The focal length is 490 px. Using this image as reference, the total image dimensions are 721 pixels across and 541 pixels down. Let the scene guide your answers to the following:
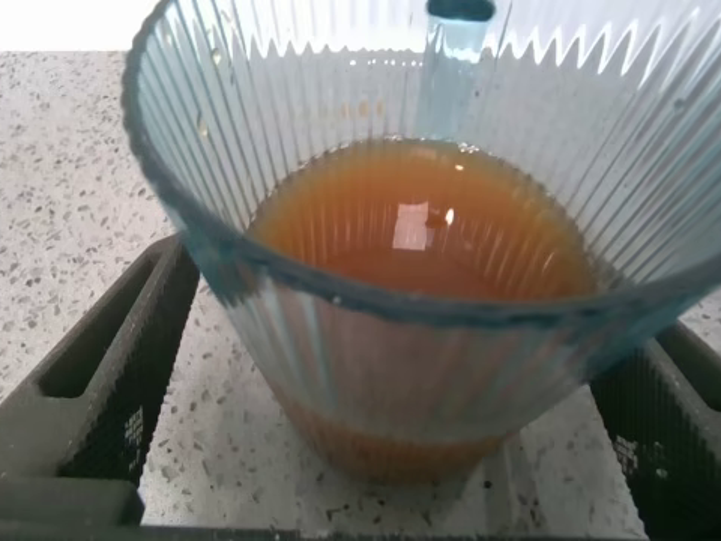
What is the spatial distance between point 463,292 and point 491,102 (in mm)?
47

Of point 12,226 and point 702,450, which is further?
point 12,226

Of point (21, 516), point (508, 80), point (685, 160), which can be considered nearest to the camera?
point (21, 516)

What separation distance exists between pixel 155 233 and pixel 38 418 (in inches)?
4.82

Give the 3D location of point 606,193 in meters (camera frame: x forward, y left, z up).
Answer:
(0.103, -0.050, 0.016)

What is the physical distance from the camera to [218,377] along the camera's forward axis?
0.151 meters

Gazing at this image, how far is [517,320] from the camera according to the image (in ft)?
0.158

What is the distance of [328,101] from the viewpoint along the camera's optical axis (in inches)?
4.72

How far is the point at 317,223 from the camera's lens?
0.396 ft

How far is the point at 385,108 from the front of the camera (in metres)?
0.127

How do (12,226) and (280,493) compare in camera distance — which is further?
(12,226)

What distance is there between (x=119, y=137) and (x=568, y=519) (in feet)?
0.730

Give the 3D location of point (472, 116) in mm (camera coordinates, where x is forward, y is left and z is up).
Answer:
(125, -28, 39)

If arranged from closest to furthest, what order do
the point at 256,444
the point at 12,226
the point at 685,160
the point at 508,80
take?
the point at 685,160 → the point at 508,80 → the point at 256,444 → the point at 12,226

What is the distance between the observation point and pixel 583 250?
0.109m

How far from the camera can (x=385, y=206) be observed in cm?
12.7

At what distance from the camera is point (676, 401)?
0.265ft

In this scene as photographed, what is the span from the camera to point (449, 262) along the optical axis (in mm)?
124

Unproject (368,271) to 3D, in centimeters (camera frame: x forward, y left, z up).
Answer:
(12.1, -0.2, 0.0)

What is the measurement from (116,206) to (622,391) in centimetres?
18.2

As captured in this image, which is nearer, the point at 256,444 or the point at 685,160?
the point at 685,160

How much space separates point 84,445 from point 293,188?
74 mm

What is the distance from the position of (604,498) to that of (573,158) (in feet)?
0.299
